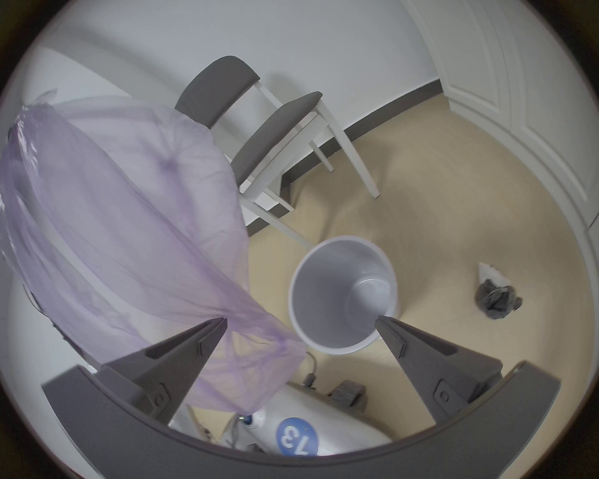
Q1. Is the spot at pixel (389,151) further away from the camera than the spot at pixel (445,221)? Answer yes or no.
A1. yes

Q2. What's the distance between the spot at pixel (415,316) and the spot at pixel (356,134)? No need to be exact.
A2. 96 cm

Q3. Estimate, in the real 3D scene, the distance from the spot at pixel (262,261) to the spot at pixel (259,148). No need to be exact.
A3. 67 cm

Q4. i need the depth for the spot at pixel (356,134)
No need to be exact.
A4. 82 cm

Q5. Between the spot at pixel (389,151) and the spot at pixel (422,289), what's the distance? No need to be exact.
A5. 62 cm

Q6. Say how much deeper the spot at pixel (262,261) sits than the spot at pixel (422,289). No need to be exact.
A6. 57 cm

